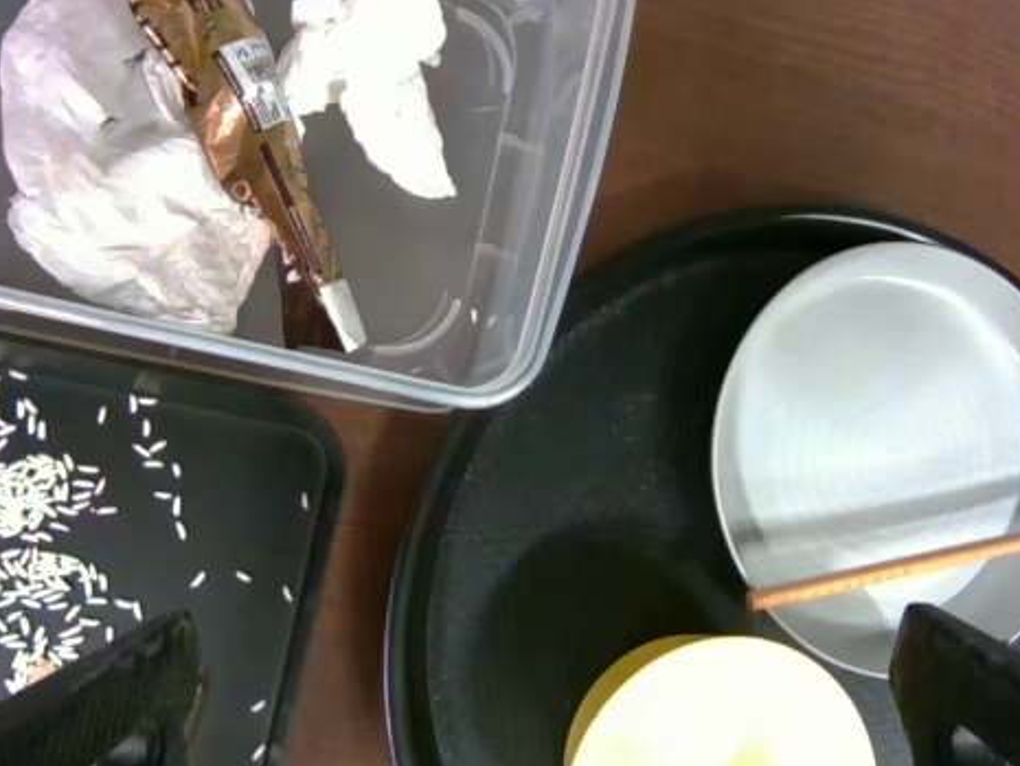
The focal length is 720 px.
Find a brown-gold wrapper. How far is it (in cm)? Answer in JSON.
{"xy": [205, 34], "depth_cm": 23.5}
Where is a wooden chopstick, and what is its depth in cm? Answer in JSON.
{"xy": [856, 578], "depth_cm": 30.6}
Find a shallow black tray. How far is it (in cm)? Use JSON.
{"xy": [564, 565], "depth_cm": 29.2}
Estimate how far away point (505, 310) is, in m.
0.28
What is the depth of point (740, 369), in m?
0.30
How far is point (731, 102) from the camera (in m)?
0.33
